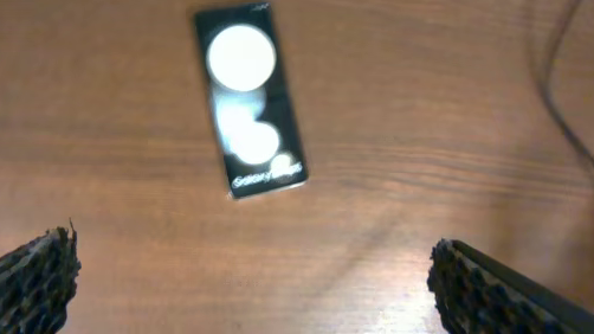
> If the end effector travels 10 centimeters straight along where it's pointed, does it stop short of the phone at (249, 101)? Format: JSON
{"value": true}
> How far should you strafe to line up with the phone at (249, 101), in cm? Format: JSON Positive means left.
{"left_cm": 1.1}
